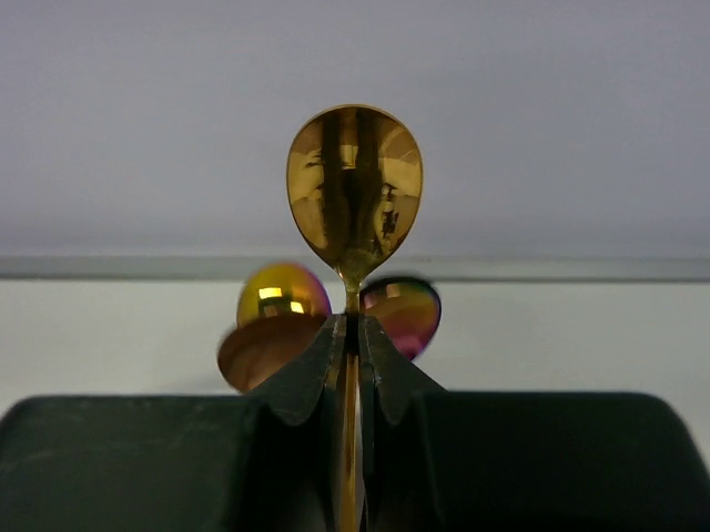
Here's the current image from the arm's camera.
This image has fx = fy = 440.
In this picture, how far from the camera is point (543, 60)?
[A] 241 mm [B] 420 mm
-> A
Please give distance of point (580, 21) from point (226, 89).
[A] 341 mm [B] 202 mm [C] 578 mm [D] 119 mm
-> B
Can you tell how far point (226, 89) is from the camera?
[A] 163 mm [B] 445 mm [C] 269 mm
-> C
